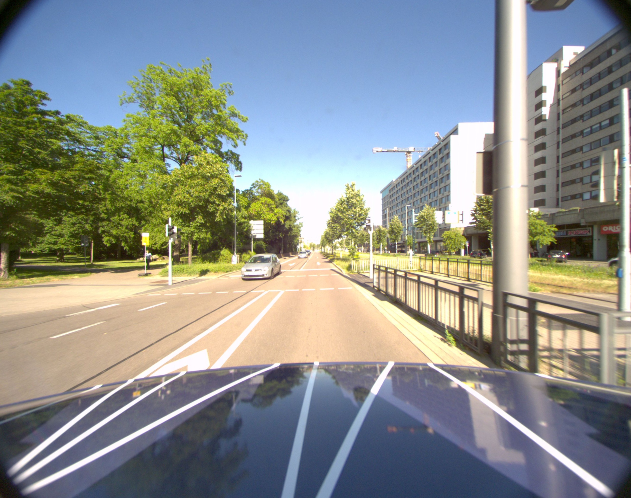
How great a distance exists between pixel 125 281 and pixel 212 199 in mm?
7490

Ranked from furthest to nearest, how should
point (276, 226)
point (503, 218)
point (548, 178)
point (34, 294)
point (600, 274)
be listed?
point (548, 178) > point (276, 226) > point (600, 274) > point (34, 294) > point (503, 218)

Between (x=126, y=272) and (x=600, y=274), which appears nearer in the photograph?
(x=600, y=274)

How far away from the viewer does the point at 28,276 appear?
15748 millimetres

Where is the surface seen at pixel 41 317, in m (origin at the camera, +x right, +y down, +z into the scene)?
(-8.11, 1.94, 6.52)

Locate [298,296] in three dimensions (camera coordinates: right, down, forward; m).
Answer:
(-0.69, 1.68, 8.25)

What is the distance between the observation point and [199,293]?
9513 mm

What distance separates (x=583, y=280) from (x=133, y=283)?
23.4m

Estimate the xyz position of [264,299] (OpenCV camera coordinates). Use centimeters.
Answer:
(-185, 170, 782)

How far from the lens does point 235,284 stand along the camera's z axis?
1182 centimetres

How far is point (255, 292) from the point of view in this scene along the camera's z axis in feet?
30.5

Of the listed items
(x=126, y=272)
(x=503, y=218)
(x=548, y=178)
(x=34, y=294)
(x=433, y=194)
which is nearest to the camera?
(x=503, y=218)

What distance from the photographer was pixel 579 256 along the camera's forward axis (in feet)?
114

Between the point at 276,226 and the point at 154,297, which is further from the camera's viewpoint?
the point at 276,226

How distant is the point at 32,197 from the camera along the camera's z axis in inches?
453

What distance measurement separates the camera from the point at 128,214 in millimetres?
45646

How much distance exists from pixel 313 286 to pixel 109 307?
24.6 feet

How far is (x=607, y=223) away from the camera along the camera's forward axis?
91.6 ft

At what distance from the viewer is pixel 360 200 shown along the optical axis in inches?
756

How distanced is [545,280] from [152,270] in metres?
26.8

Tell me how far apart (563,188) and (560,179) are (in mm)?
1928

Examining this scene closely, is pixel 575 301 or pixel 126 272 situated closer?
pixel 575 301

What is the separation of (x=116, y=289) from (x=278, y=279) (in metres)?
7.90
